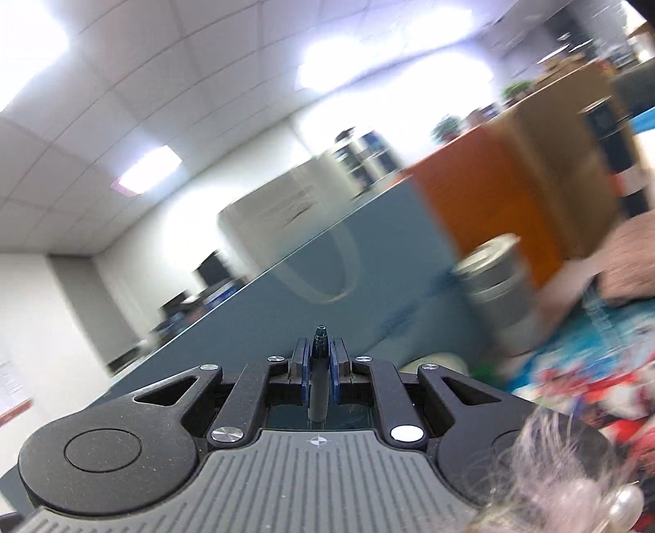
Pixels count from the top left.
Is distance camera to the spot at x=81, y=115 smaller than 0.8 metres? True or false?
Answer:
False
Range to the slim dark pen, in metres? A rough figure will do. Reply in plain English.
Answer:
It's 0.1 metres away.
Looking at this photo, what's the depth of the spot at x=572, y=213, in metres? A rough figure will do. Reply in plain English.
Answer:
Maybe 0.4 metres.
